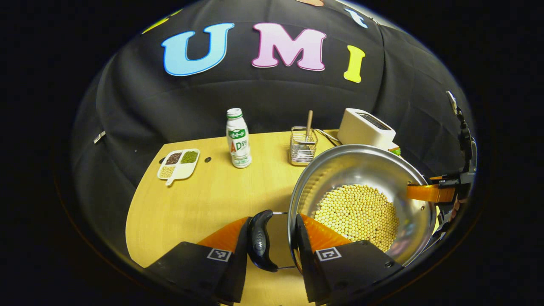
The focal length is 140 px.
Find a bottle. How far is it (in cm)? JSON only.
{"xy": [236, 126], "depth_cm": 34.3}
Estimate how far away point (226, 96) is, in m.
0.547
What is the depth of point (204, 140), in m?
0.584
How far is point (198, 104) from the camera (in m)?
0.530
